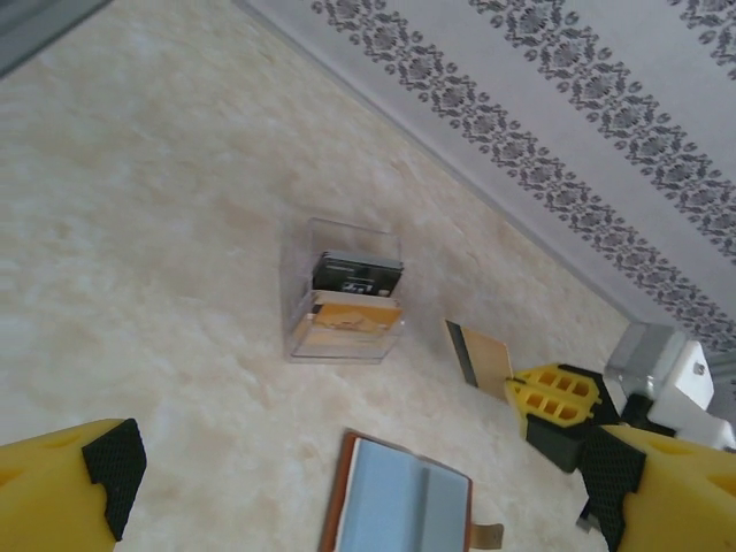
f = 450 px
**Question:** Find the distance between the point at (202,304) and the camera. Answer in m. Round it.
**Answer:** Around 0.39 metres.

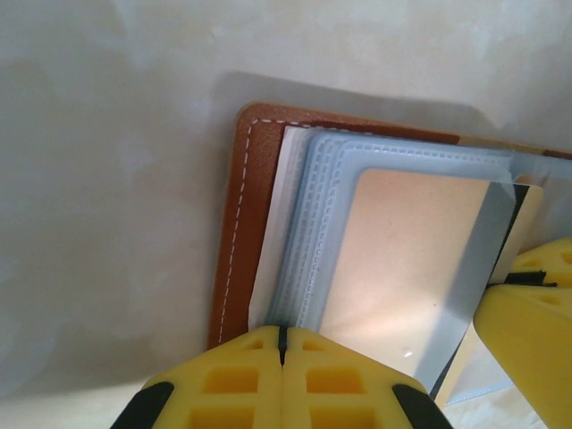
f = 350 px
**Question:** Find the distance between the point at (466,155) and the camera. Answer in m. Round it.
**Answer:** Around 0.09 metres.

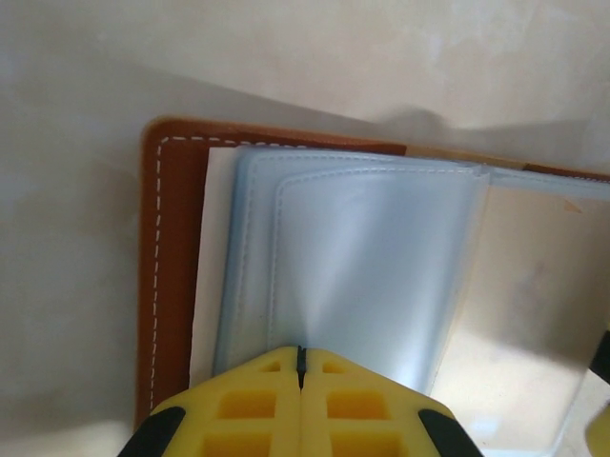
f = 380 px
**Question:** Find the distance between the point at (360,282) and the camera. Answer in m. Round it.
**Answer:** Around 0.09 metres.

